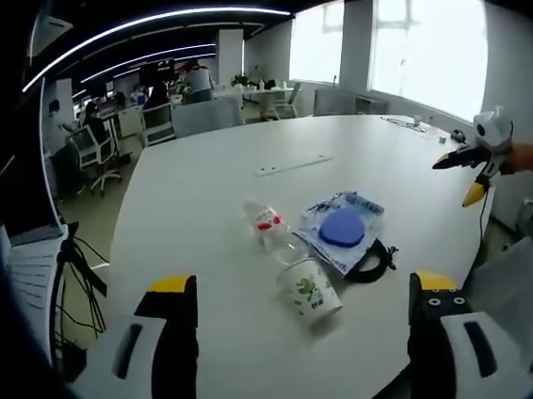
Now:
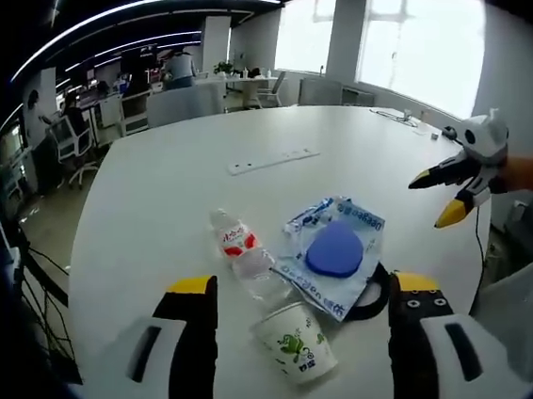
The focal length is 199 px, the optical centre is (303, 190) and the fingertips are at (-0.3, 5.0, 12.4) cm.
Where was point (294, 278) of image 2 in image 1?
[310, 242]
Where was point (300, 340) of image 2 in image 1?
[313, 283]
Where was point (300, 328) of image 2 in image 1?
[313, 274]
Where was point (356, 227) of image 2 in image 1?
[360, 212]
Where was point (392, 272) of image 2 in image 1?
[389, 248]
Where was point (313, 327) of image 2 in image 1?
[322, 275]
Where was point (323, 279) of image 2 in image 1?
[332, 247]
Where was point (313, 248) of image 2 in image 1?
[325, 225]
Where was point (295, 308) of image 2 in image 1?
[309, 261]
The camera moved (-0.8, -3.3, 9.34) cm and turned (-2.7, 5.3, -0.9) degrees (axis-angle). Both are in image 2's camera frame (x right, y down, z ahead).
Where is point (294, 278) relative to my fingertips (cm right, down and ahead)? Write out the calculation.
Same point in image 1: (310, 242)
Lens distortion: too large to triangulate
Depth ≈ 20.0 cm
Right of the camera ≈ -0.9 cm
Down from the camera ≈ 9.5 cm
Offset = (right, down, depth) − fingertips = (-0.9, 9.5, 20.0) − (-0.3, 5.0, 12.4) = (-0.6, 4.5, 7.6) cm
Between the fingers? no
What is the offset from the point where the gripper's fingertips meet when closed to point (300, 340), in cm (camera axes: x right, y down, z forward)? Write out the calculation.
Same point in image 1: (313, 283)
Lens distortion: too large to triangulate
Depth ≈ 14.9 cm
Right of the camera ≈ -0.2 cm
Down from the camera ≈ 14.2 cm
Offset = (right, down, depth) − fingertips = (-0.2, 14.2, 14.9) − (-0.3, 5.0, 12.4) = (0.1, 9.2, 2.5) cm
Between the fingers? no
